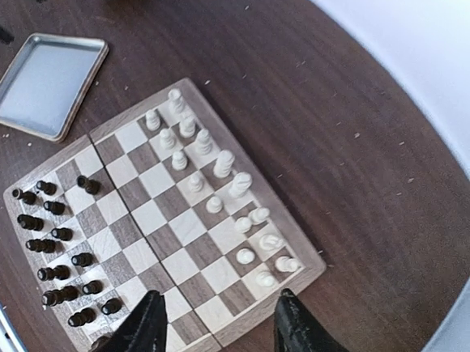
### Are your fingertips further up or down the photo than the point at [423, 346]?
up

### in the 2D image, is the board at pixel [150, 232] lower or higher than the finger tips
higher

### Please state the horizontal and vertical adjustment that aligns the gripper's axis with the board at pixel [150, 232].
left: 70 millimetres / down: 97 millimetres

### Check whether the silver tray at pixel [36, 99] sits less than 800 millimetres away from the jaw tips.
yes

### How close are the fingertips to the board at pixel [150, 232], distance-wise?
198 millimetres

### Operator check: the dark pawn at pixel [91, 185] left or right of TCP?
left

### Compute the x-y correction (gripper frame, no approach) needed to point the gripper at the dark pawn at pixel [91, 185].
left: 138 millimetres / down: 55 millimetres

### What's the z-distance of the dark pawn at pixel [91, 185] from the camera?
280 millimetres

